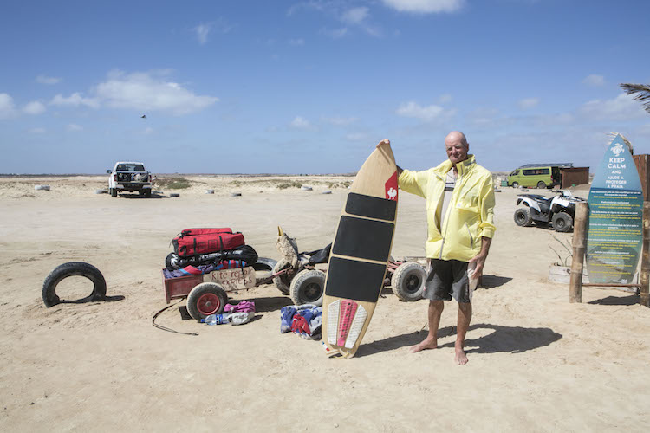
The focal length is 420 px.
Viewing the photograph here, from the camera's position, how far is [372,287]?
4.62 meters

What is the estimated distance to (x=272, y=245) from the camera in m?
11.0

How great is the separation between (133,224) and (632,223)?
1324 cm

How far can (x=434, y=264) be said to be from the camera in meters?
4.06

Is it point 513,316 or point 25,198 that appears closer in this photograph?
point 513,316

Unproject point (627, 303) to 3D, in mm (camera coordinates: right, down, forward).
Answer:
(4103, 1183, 5730)

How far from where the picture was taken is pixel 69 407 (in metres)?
3.43

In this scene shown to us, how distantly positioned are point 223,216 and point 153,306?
10.7 meters

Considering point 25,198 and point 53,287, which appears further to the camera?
point 25,198

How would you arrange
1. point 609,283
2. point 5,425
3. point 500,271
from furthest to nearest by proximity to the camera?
point 500,271, point 609,283, point 5,425

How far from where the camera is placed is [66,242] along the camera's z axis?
34.9 feet

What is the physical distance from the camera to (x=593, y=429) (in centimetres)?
298

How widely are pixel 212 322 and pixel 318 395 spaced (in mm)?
2282

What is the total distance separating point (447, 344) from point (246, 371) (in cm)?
215

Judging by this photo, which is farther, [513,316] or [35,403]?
[513,316]

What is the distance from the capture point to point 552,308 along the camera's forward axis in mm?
5629

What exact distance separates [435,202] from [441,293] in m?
0.89

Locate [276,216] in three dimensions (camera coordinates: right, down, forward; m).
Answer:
(-1.88, 0.02, 16.52)

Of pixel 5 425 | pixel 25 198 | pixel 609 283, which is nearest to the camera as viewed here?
pixel 5 425

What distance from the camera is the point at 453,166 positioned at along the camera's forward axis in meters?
4.09

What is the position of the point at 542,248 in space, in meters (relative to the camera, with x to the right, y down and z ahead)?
(5.74, 0.83, 11.11)

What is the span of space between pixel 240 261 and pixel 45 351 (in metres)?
2.44

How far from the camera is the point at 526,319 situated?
532 cm
